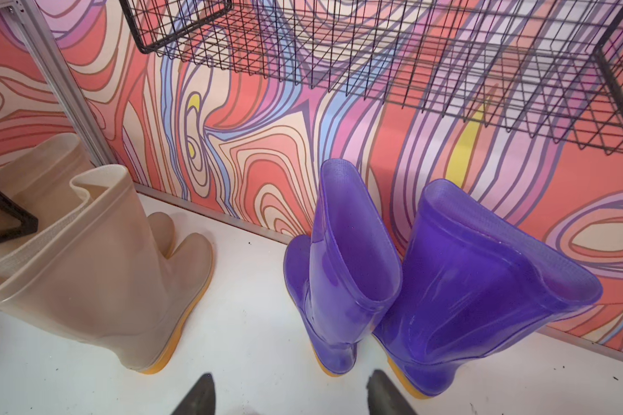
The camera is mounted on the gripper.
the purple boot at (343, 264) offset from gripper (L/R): 3.8 centimeters to the right
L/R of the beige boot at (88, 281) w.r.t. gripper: left
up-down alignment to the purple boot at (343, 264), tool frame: 3.9 centimeters down
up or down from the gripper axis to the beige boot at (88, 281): down
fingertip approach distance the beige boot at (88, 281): 16.6 centimeters
